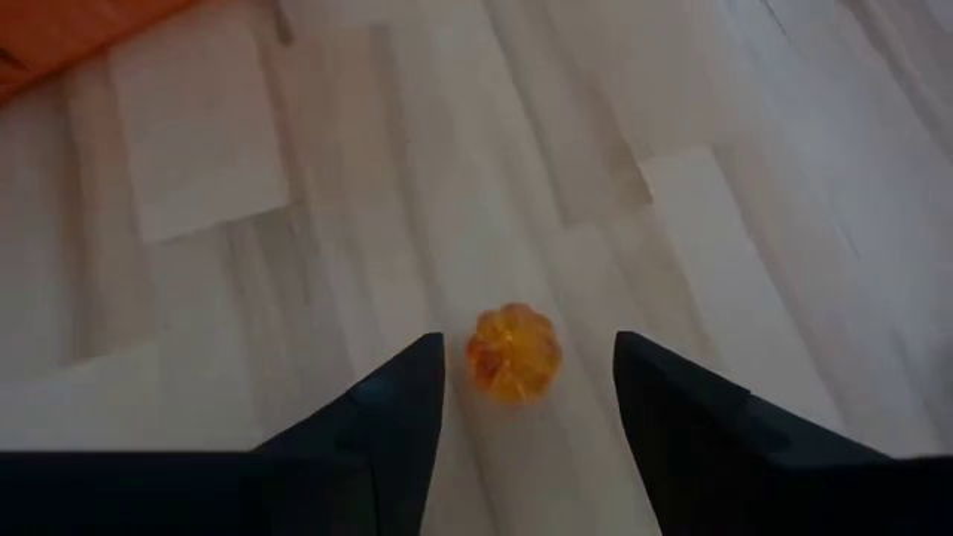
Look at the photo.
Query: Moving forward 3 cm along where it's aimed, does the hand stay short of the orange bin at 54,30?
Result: Yes
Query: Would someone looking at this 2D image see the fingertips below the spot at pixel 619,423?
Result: No.
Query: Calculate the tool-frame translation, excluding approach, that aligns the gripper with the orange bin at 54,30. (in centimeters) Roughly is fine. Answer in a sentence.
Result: I'd say 13 cm left and 7 cm up.
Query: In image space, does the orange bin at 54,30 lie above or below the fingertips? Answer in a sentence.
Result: The orange bin at 54,30 appears above the fingertips in the picture.
